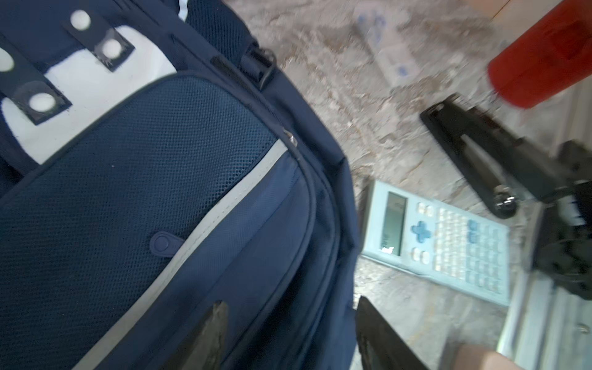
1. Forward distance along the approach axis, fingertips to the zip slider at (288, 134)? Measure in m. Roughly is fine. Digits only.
0.10
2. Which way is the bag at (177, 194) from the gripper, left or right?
left
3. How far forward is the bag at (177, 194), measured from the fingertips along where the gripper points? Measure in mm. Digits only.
56
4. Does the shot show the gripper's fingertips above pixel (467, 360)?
Yes
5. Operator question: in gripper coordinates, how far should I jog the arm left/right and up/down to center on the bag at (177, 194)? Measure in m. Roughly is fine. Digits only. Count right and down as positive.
(-0.07, -0.03)
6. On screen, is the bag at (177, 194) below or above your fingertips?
Above
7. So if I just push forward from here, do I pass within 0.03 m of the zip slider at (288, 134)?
No
